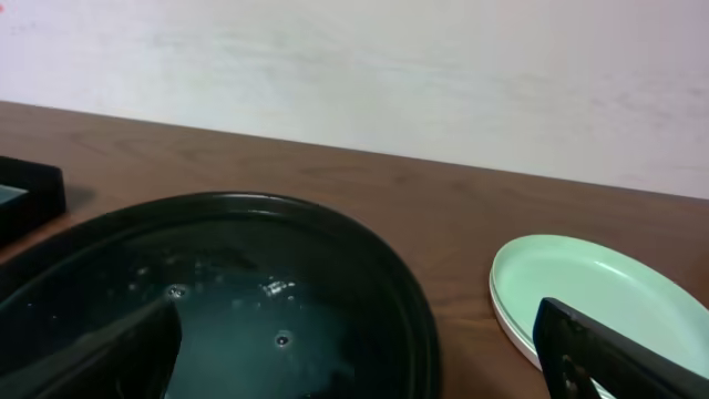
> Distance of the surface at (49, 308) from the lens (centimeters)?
Approx. 28.4 cm.
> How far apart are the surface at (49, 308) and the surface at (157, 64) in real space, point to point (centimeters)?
Approx. 44.9 cm.
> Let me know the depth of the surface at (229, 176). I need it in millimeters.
Approx. 504 mm.
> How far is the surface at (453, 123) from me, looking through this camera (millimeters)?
Approx. 580 mm.
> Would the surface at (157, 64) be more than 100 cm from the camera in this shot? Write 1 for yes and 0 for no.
0
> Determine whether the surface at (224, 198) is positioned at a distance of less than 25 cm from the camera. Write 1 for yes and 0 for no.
0
